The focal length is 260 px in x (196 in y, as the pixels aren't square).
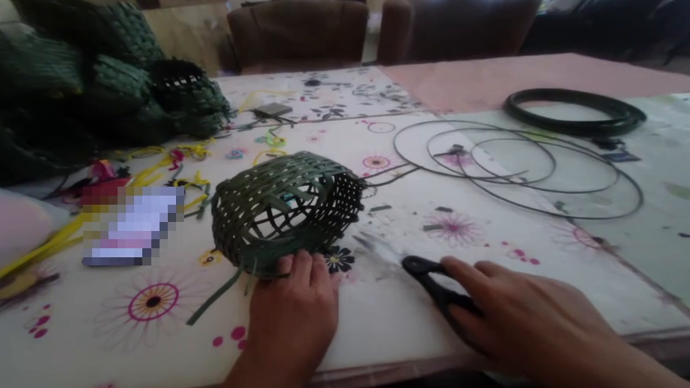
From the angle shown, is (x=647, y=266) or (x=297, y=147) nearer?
(x=647, y=266)

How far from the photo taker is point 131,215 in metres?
0.34

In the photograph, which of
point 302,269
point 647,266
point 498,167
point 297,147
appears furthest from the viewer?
point 297,147

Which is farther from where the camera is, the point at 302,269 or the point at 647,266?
the point at 647,266

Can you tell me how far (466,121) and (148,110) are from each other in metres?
0.72

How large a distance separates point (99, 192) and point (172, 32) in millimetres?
1553

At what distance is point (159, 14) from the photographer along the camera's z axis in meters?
1.18

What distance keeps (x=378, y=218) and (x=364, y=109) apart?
1.551 ft

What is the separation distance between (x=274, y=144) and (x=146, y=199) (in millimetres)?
282

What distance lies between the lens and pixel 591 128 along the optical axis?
0.61 meters

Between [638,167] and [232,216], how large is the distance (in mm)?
680

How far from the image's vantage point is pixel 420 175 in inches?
17.85

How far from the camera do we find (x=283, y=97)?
0.79 metres

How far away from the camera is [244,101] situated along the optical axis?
0.75 metres

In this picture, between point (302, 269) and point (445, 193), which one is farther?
point (445, 193)

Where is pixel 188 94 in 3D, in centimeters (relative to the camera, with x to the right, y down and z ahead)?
(-38.0, -32.0, 57.6)

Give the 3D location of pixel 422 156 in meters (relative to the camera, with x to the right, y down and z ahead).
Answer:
(0.149, -0.097, 0.507)

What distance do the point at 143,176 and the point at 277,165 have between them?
0.40m

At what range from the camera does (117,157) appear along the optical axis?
51.8 centimetres

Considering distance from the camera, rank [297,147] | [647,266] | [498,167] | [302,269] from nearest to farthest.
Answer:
[302,269]
[647,266]
[498,167]
[297,147]

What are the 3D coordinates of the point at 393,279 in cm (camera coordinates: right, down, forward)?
(5.5, 13.0, 30.7)

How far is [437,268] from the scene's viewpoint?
0.934 ft

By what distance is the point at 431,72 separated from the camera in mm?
975
